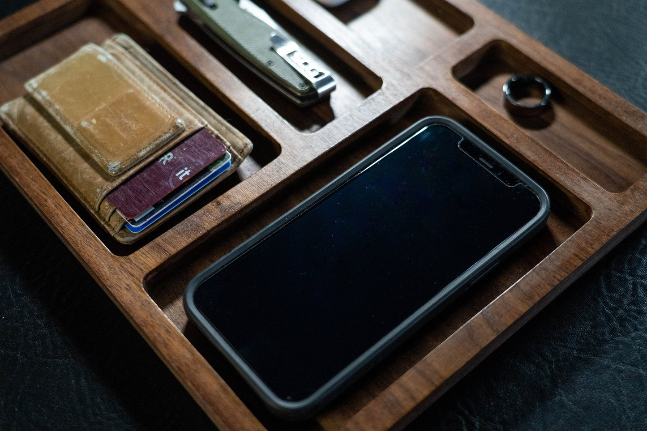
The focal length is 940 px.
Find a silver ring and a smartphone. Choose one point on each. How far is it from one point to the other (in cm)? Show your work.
Silver ring: at (524, 90), depth ≈ 42.9 cm
Smartphone: at (363, 264), depth ≈ 36.5 cm
Offset in the image plane ≈ 10.8 cm
Depth offset = 42.9 − 36.5 = 6.4 cm
Straight-line distance = √(offset in the image plane² + depth offset²) = √(10.8² + 6.4²) = 12.6 cm
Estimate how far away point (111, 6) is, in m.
0.459
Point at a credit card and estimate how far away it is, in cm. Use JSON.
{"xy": [165, 174], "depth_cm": 38.1}
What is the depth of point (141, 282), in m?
0.367
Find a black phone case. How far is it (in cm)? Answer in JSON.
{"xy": [409, 323], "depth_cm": 35.0}
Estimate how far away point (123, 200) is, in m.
0.375
